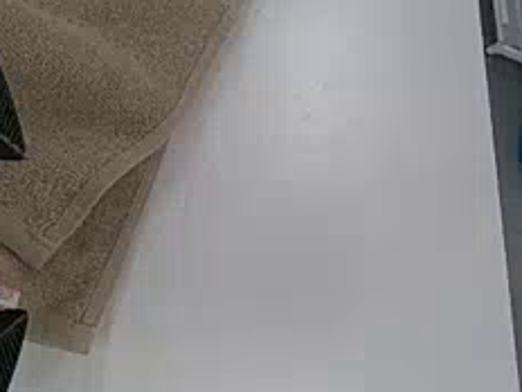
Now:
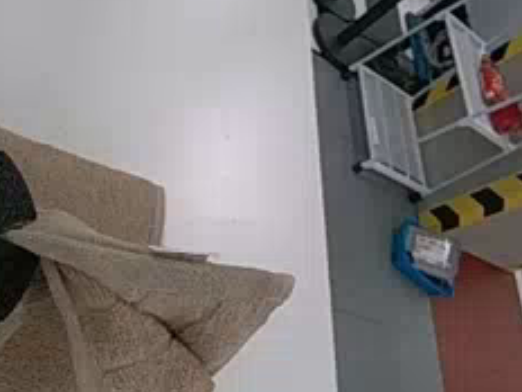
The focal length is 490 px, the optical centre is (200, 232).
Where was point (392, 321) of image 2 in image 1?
[519, 225]
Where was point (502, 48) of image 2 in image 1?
out of view
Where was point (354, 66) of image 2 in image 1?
out of view
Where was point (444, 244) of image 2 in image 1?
out of view
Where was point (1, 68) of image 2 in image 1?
out of view
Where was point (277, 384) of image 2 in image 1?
[438, 263]
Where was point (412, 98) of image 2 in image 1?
out of view
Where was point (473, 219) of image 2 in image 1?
out of view
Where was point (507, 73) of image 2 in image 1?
out of view
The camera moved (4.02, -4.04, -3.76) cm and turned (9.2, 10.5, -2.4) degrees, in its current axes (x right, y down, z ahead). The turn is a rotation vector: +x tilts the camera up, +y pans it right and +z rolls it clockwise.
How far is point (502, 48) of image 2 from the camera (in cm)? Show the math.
Match in image 1: out of view, so can't triangulate
Estimated depth ≈ 211.2 cm
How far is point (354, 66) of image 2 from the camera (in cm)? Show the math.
Match in image 1: out of view, so can't triangulate
Estimated depth ≈ 227.0 cm
